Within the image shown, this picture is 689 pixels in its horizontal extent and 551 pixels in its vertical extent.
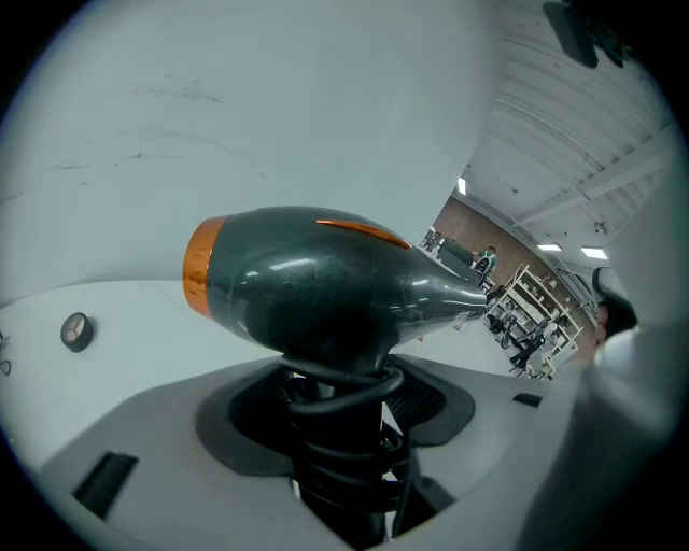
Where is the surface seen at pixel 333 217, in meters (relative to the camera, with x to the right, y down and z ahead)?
(-0.006, -0.033, 0.089)

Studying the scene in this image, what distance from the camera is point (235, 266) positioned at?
0.07 metres

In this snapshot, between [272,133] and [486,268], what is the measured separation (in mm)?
4509

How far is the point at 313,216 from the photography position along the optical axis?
0.286ft

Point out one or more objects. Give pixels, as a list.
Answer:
- tabletop [109,306]

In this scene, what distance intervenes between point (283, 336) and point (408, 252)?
8.7cm

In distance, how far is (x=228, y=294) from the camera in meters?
0.07

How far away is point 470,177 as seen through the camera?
3.14m

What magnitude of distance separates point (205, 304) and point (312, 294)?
0.210 ft

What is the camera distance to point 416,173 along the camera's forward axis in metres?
0.55

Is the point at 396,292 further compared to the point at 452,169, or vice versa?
the point at 452,169

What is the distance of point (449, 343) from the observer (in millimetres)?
2166

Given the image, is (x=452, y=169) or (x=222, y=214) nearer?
(x=222, y=214)

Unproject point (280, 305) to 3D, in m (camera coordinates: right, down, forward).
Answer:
(-0.031, 0.015, 0.075)

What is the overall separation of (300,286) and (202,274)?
0.06 m

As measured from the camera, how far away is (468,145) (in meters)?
0.73

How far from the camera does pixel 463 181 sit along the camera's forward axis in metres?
3.05

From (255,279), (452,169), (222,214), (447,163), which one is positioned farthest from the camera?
(452,169)
